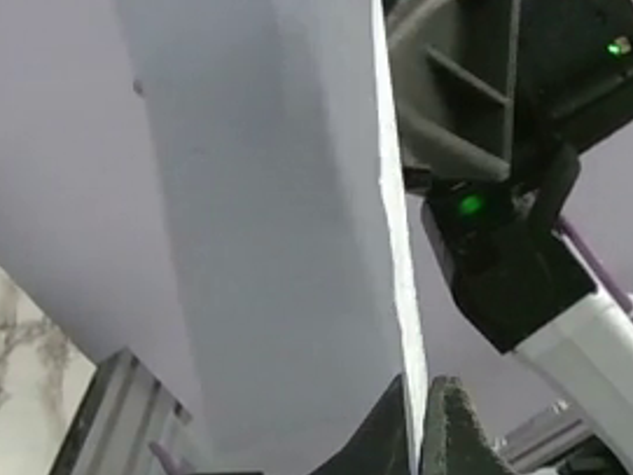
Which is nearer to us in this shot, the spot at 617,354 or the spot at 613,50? The spot at 613,50.
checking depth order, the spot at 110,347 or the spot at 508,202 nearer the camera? The spot at 508,202.
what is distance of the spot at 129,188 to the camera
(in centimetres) 76.9 centimetres.
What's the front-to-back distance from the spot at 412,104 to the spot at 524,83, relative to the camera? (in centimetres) 12.6 centimetres.
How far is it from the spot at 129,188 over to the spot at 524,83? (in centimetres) 46.5 centimetres.
